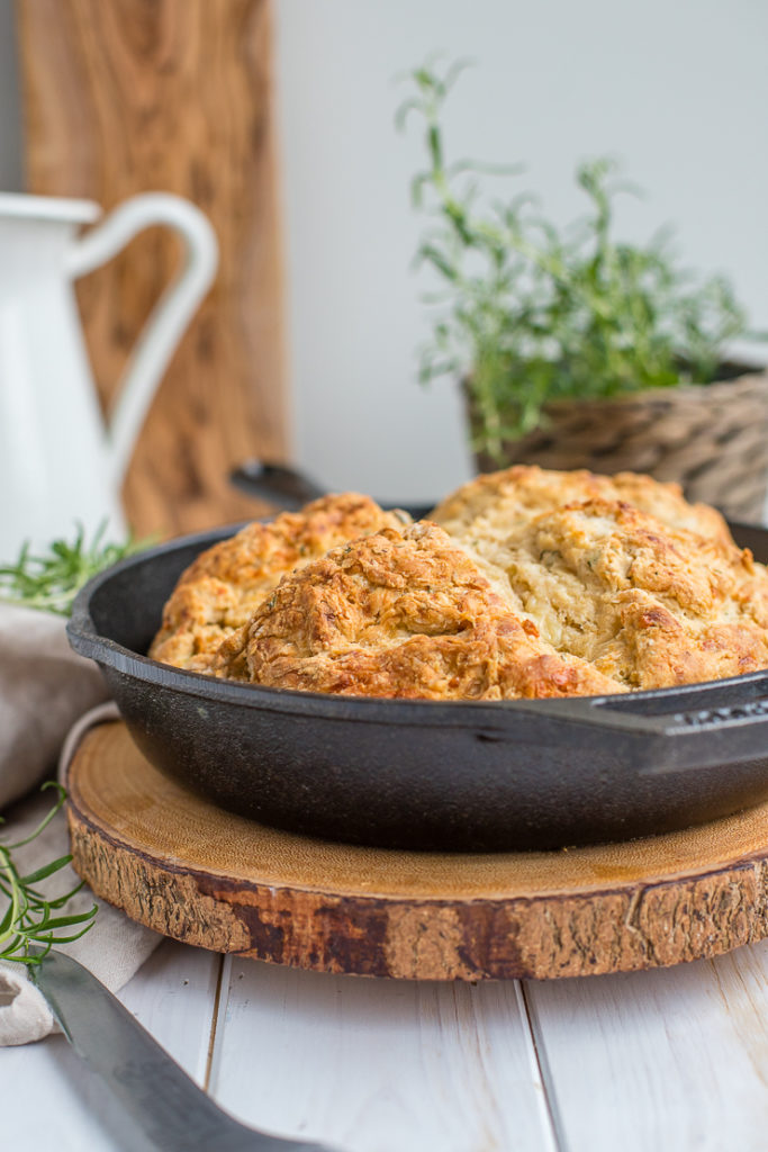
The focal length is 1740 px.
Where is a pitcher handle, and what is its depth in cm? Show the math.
Pixel: (163, 313)
Edge pixels: (120, 483), (163, 192)
Apparent size = √((163 - 120)² + (483 - 192)²) = 294 px
Real size ≈ 13.5 cm
Depth = focal length × real size / apparent size = 1740 × 13.5 / 294 = 79.9 cm
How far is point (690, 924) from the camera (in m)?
0.436
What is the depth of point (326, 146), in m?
0.930
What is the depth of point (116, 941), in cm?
46.8
